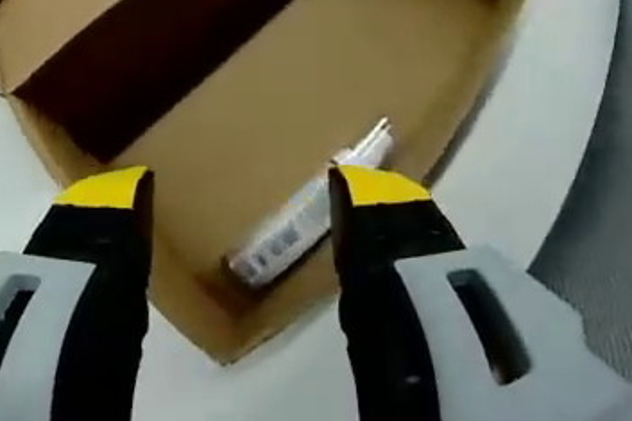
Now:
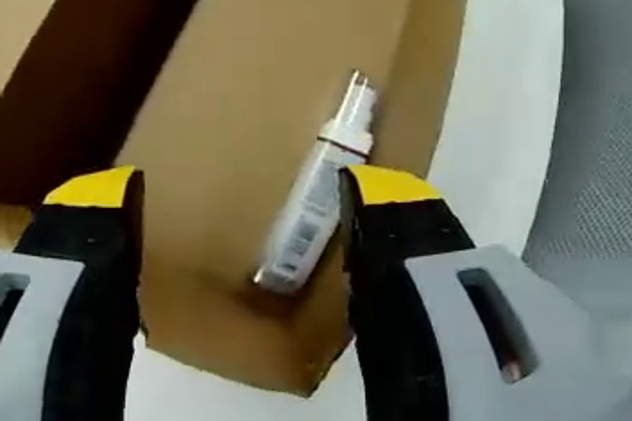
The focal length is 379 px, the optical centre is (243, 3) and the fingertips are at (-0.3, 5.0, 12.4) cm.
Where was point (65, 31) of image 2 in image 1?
[139, 12]
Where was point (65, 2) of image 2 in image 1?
out of view
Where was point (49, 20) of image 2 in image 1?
out of view
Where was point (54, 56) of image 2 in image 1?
[124, 30]
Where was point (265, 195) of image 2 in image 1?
[267, 197]
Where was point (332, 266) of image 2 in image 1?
[304, 269]
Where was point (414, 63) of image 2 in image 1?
[435, 123]
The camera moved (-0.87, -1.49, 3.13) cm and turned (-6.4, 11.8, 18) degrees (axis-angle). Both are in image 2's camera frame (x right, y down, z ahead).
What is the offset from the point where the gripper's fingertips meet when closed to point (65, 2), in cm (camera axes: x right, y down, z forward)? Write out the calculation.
In image 1: out of view, so can't triangulate
Depth by eye ~ 14.2 cm
Right of the camera ~ -7.2 cm
Down from the camera ~ 0.0 cm
Offset = (right, down, depth) - fingertips = (-7.2, 0.0, 14.2) - (-0.3, 5.0, 12.4) = (-6.9, -5.0, 1.8) cm
If I closed now, would that point be between the fingertips? no
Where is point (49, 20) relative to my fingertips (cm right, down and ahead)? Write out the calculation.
In image 1: out of view, so can't triangulate
Depth by eye ~ 13.7 cm
Right of the camera ~ -7.7 cm
Down from the camera ~ 0.7 cm
Offset = (right, down, depth) - fingertips = (-7.7, 0.7, 13.7) - (-0.3, 5.0, 12.4) = (-7.4, -4.3, 1.3) cm
If I closed now, would that point be between the fingertips? no
